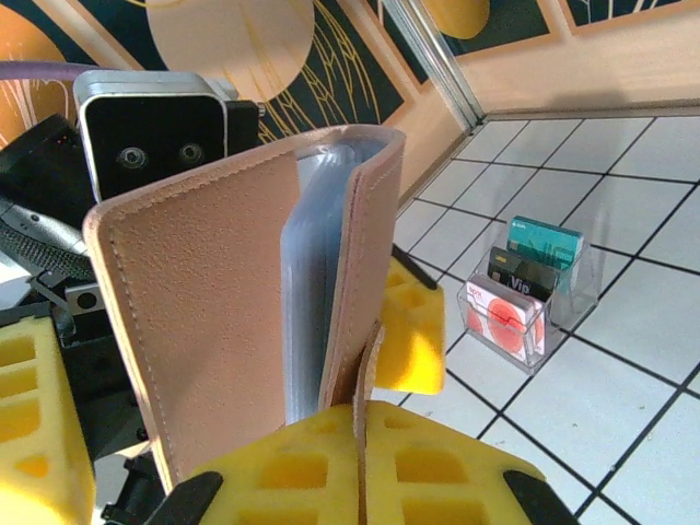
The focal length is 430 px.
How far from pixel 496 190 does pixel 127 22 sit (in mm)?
579

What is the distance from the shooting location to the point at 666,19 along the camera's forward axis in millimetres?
468

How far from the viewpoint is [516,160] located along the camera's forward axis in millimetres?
645

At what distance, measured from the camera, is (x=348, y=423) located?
7.9 centimetres

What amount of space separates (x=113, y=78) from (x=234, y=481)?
130mm

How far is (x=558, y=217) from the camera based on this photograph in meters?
0.512

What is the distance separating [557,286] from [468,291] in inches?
3.78

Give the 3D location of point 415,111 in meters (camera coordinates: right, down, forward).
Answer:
(0.124, -0.297, 0.819)

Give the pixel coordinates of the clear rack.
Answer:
[569,301]

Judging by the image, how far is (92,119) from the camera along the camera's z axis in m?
0.129

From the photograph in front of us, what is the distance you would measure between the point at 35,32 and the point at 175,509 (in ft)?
2.414

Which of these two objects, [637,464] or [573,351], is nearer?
[637,464]

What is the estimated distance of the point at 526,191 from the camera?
58.1 cm

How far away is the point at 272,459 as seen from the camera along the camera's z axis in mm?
69

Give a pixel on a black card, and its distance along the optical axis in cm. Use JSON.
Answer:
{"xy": [523, 276], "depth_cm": 42.2}

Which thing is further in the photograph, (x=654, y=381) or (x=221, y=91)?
(x=654, y=381)

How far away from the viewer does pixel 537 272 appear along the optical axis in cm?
40.6

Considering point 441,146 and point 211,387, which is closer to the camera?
point 211,387

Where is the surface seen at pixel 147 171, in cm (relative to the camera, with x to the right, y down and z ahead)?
(-6.9, -3.2, 14.6)
